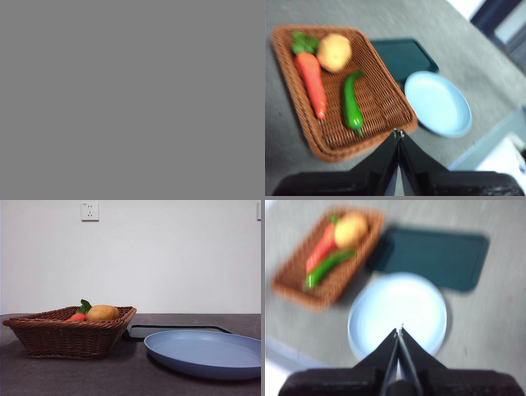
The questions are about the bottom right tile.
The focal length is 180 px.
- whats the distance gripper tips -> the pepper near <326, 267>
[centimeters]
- 38.4 centimeters
